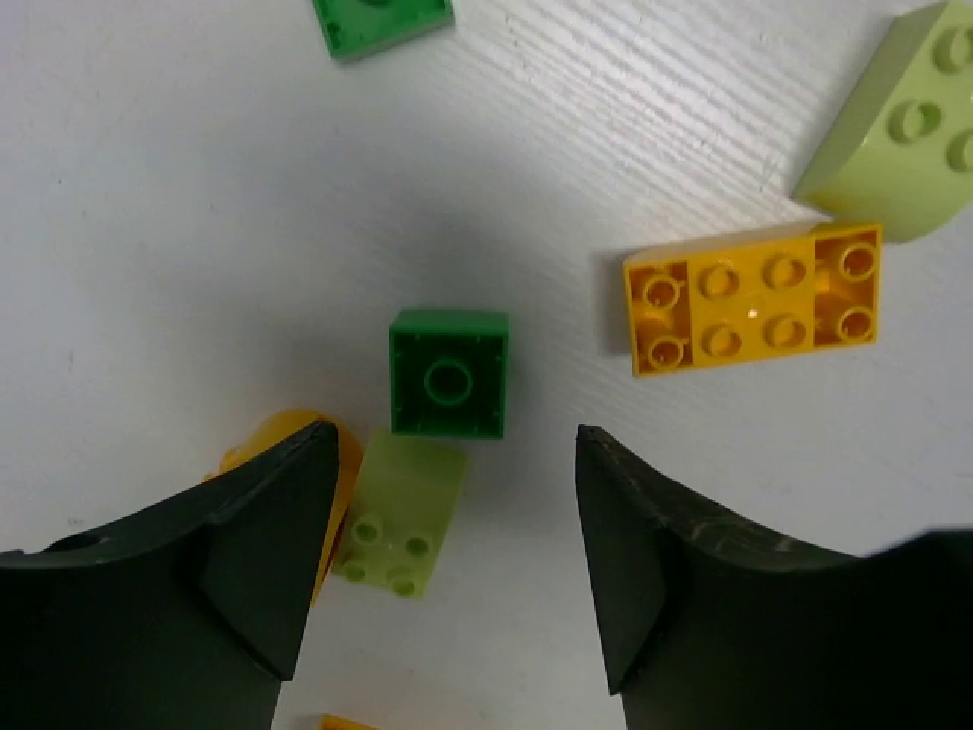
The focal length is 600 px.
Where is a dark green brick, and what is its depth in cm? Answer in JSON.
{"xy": [447, 353], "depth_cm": 16.3}
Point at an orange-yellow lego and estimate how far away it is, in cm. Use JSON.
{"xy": [788, 289], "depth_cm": 14.9}
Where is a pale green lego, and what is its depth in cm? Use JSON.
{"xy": [893, 163], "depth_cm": 14.0}
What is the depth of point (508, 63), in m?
0.15
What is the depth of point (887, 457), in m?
0.19
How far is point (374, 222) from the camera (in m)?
0.17
